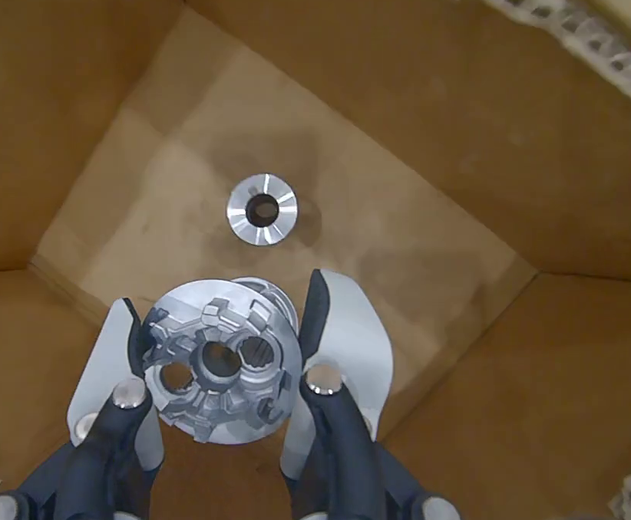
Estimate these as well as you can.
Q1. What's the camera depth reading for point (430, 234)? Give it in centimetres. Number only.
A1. 26.5

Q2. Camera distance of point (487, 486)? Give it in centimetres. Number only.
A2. 17.6

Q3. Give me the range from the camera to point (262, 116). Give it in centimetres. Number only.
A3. 25.3

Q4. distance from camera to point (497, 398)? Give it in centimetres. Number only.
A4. 21.5

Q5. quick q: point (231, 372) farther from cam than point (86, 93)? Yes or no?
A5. no

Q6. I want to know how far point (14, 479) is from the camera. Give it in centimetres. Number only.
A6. 12.0

